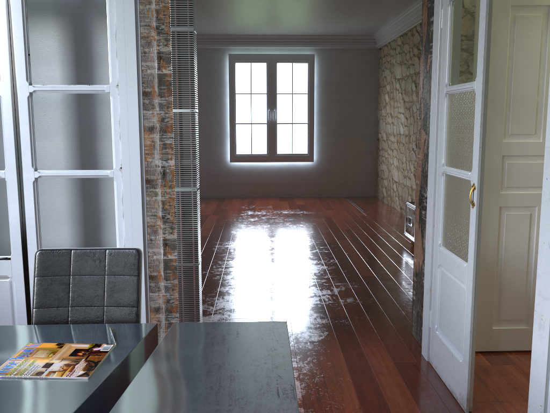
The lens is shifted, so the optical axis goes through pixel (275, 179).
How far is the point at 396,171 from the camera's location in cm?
780

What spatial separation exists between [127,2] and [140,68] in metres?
0.32

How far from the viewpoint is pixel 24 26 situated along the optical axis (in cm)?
235

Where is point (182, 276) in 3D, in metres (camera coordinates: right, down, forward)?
(-0.48, 0.51, 2.49)

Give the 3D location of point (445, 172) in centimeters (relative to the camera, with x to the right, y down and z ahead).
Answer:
(93, -4, 260)

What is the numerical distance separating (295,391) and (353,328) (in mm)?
2055

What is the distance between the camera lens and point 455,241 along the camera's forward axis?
8.16ft

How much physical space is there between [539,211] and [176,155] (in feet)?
7.08

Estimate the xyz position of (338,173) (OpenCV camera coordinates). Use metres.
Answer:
(1.21, -0.11, 9.11)

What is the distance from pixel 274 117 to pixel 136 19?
6450 millimetres

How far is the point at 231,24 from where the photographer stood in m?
7.70

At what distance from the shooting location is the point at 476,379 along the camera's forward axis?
8.70 ft

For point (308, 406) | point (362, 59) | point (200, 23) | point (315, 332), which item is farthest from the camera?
point (362, 59)

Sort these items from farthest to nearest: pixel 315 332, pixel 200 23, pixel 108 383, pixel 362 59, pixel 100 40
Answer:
pixel 362 59 → pixel 200 23 → pixel 315 332 → pixel 100 40 → pixel 108 383

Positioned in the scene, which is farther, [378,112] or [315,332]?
[378,112]

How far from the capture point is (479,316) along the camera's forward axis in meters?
2.92

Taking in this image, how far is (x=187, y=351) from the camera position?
5.26 feet

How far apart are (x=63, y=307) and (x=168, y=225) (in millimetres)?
703

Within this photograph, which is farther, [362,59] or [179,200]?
[362,59]

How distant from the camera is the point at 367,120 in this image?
9.01m

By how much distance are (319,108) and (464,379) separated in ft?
23.0

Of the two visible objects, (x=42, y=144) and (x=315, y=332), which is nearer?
(x=42, y=144)

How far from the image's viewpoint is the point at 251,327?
179 centimetres
